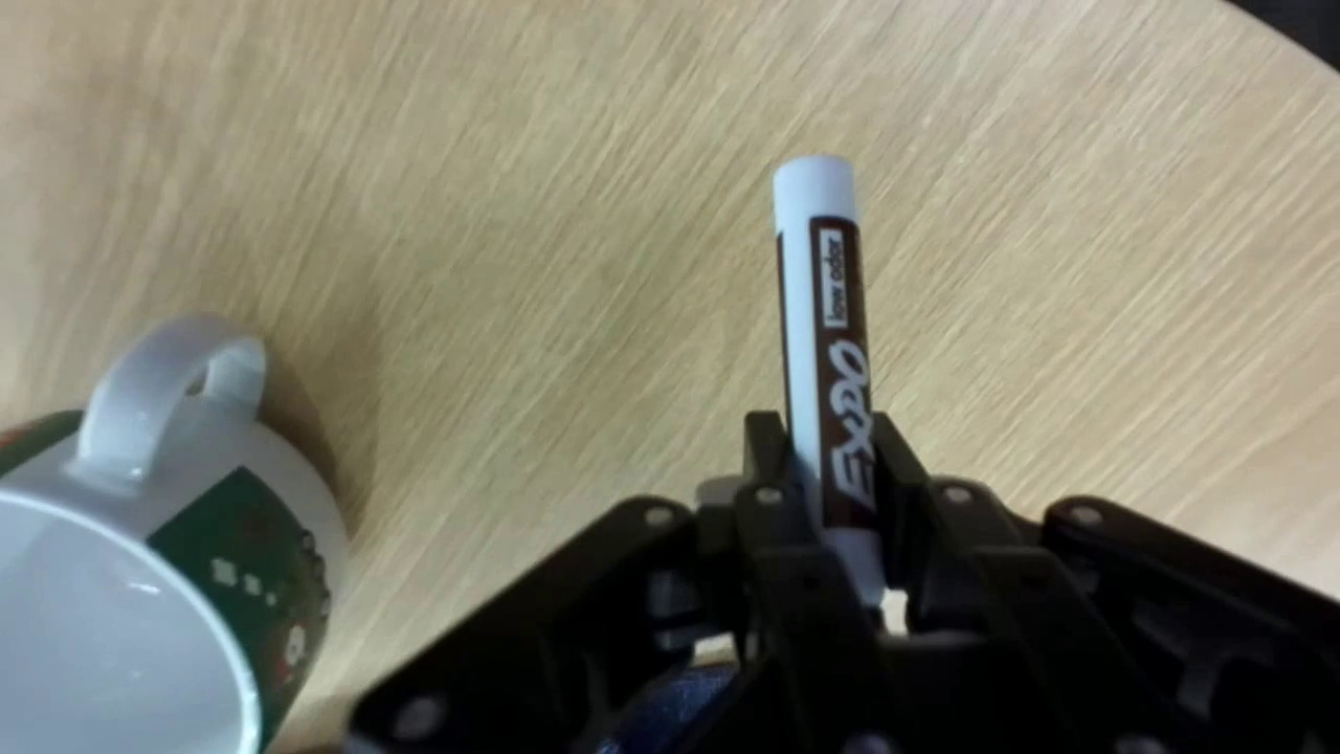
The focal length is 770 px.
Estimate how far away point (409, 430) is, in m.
0.269
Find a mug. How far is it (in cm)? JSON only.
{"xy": [174, 542], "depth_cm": 18.8}
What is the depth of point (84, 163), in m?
0.237
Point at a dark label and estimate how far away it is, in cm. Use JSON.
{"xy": [834, 234], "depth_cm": 16.5}
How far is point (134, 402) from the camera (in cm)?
18.9
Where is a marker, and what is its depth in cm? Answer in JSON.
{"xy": [830, 420], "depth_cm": 15.2}
